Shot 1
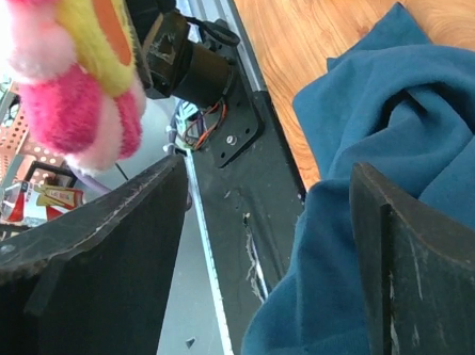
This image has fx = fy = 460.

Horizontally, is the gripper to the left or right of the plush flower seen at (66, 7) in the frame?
right
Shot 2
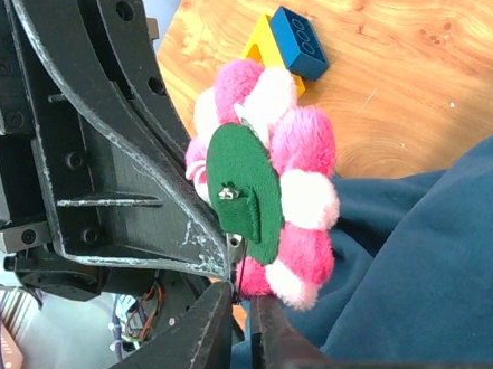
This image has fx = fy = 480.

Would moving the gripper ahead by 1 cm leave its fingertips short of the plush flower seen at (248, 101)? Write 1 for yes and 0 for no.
1
